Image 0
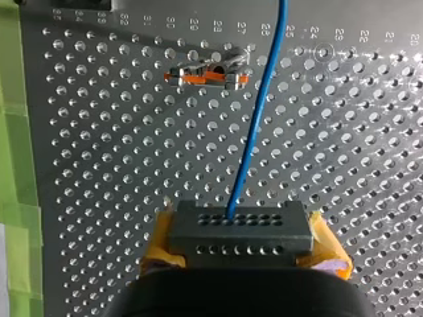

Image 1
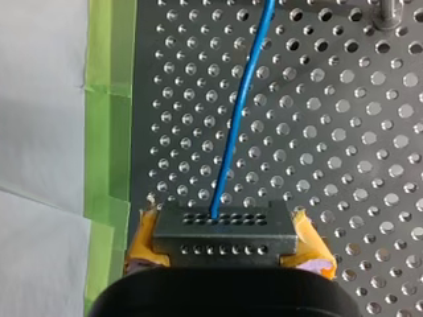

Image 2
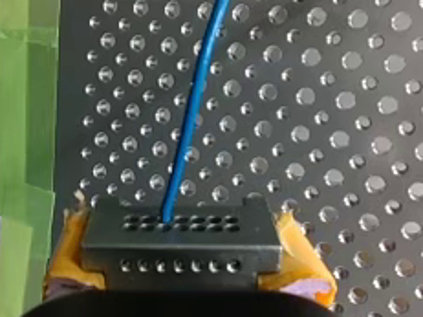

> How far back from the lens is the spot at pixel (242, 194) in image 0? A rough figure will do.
About 38 centimeters.
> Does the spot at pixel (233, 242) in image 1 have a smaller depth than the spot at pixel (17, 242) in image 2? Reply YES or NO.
YES.
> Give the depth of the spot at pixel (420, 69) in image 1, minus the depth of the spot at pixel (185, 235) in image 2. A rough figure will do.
14 centimeters.
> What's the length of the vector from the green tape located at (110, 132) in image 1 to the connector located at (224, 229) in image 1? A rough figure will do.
About 26 centimeters.
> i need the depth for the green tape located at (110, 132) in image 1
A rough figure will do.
About 36 centimeters.
